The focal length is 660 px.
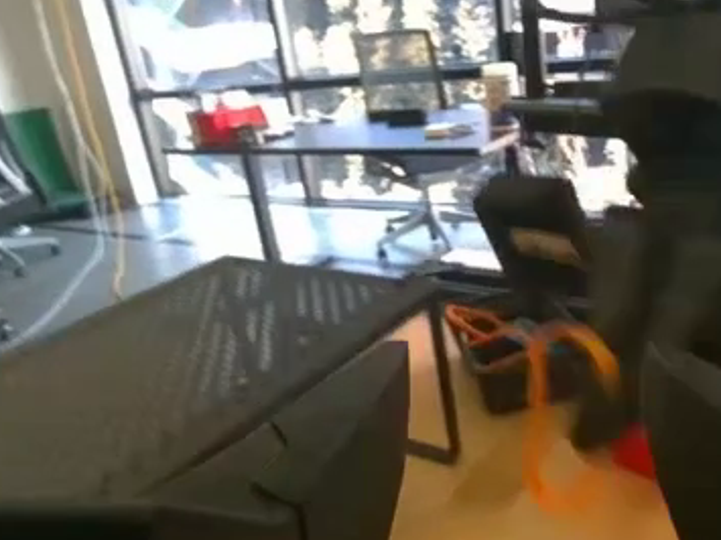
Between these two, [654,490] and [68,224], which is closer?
[654,490]

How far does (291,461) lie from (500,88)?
2.268m

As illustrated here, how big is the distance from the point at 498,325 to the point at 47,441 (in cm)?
42.2

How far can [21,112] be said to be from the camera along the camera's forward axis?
4403mm

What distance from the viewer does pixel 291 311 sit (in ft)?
1.525

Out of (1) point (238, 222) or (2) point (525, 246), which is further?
(1) point (238, 222)

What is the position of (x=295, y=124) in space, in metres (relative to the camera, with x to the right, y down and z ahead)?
(-0.278, -0.653, 3.017)

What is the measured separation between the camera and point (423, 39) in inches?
109.73

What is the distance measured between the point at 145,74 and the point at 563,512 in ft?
15.469

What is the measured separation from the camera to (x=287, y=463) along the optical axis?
67mm

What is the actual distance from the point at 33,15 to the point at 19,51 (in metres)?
0.242

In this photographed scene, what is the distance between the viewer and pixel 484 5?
10.928ft

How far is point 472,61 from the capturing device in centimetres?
347.6

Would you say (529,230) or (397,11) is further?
(397,11)

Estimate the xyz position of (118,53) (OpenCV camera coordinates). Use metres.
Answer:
(-1.571, -1.436, 4.604)

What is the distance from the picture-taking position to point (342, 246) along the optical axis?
3471mm

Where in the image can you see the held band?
(563, 419)

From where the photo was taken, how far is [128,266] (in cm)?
377.5
